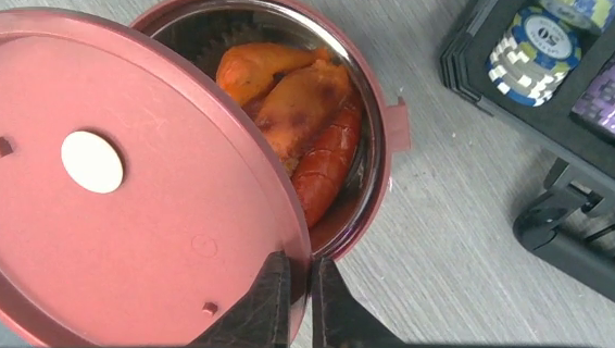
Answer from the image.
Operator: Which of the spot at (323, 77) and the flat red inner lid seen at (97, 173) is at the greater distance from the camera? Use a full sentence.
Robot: Of the spot at (323, 77) and the flat red inner lid seen at (97, 173), the camera is farther from the spot at (323, 77).
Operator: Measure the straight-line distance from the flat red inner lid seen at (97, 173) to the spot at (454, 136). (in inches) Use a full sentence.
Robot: The Euclidean distance from the flat red inner lid seen at (97, 173) to the spot at (454, 136) measures 8.8 in.
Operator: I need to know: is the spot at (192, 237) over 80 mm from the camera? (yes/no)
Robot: yes
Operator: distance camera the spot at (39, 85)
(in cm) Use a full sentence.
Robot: The z-distance from the camera to the spot at (39, 85) is 13.8 cm.
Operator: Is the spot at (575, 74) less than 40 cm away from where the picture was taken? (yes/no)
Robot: yes
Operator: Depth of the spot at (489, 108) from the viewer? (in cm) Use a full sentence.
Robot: The spot at (489, 108) appears at a camera distance of 24.6 cm.
